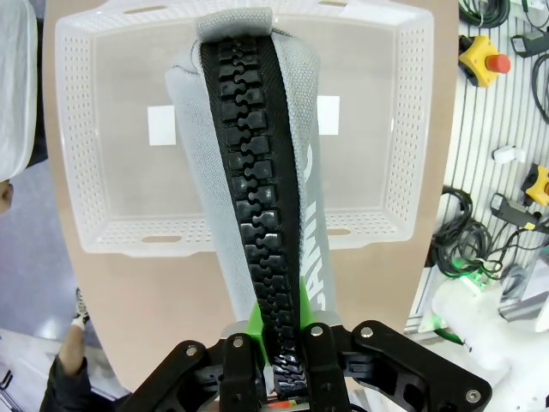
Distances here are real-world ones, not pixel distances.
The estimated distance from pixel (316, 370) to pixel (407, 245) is 17.1 in.
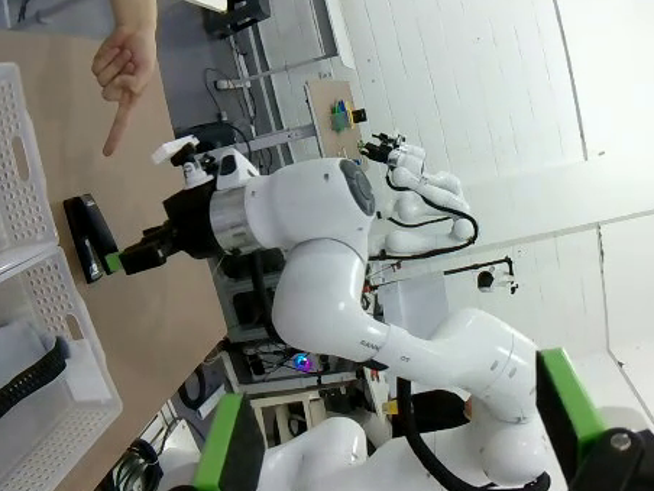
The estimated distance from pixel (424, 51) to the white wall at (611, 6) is 63.5 in.
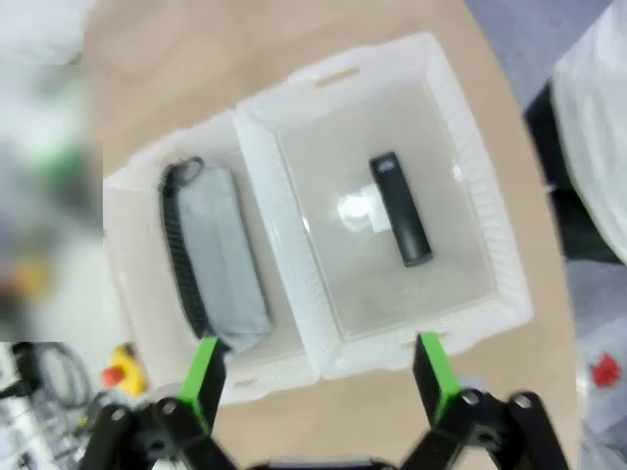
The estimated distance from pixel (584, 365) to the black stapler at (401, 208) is 48.9 in.
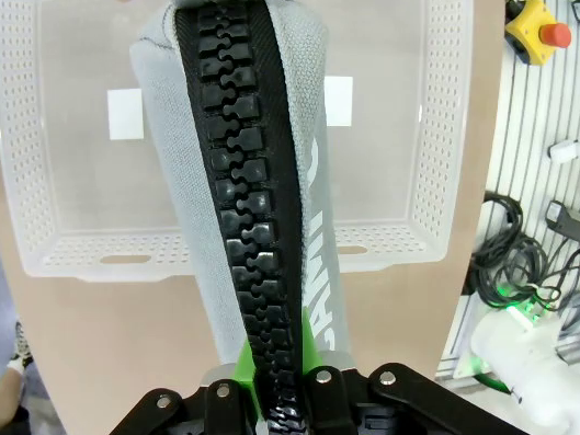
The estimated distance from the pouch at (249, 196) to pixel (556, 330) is 29.6 in.
